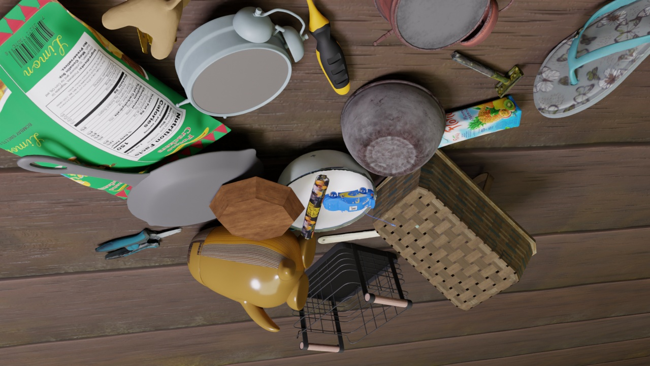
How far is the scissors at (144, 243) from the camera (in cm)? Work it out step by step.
Edges: (97, 251), (181, 228)
Real span across the line of sight ≈ 14.8 cm
Span in pixels = √((181 - 97)² + (251 - 228)²) = 87 px
Focal length ≈ 470 px
Depth = focal length · real span / span in pixels = 470 · 14.8 / 87 = 80.0 cm
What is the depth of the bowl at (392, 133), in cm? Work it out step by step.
Edges: (340, 126), (445, 126)
Real span across the line of sight ≈ 14.1 cm
Span in pixels = 445 - 340 = 105 px
Depth = focal length · real span / span in pixels = 470 · 14.1 / 105 = 63.1 cm
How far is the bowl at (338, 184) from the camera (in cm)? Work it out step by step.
Edges: (303, 154), (354, 222)
Real span across the line of sight ≈ 12.9 cm
Span in pixels = √((354 - 303)² + (222 - 154)²) = 85 px
Depth = focal length · real span / span in pixels = 470 · 12.9 / 85 = 71.3 cm
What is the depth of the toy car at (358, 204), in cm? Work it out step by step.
Edges: (322, 206), (393, 223)
Real span across the line of sight ≈ 10.3 cm
Span in pixels = √((393 - 322)² + (223 - 206)²) = 73 px
Depth = focal length · real span / span in pixels = 470 · 10.3 / 73 = 66.3 cm
